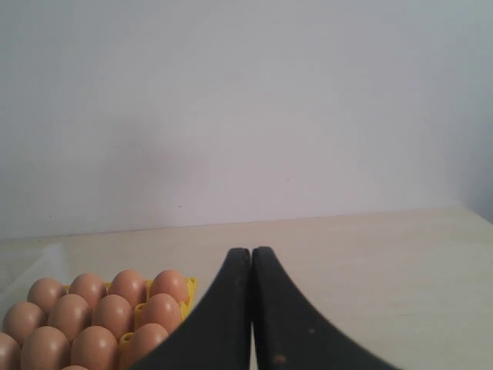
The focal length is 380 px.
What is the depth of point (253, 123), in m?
0.666
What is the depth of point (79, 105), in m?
0.650
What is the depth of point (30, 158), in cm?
68.2
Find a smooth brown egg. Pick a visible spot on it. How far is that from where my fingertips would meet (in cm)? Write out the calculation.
Where the fingertips would meet: at (250, 276), depth ≈ 12.0 cm
Smooth brown egg: at (95, 348), depth ≈ 34.3 cm
Ahead = object depth - fingertip depth = 34.3 - 12.0 = 22.3 cm
Right of the fingertips ≈ -13.6 cm
Down from the fingertips ≈ 12.6 cm
Total distance = √(ahead² + right² + down²) = √(22.3² + (-13.6)² + 12.6²) = 29.0 cm
